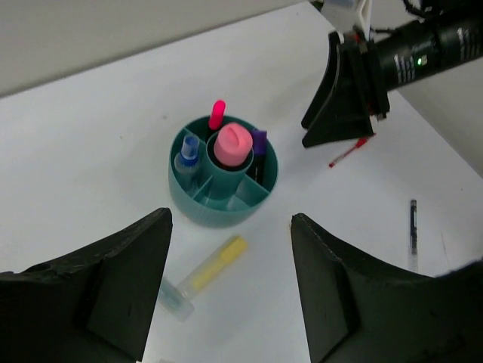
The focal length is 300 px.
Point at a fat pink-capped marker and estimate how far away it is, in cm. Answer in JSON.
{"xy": [232, 144], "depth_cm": 34.2}
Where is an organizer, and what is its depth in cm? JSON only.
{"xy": [219, 215], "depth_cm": 38.8}
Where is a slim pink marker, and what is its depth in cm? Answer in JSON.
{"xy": [217, 114], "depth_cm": 38.9}
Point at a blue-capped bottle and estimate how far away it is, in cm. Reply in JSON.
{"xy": [189, 152], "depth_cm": 33.7}
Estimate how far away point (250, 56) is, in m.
0.63
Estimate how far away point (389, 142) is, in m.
0.63
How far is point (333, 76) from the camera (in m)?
0.36
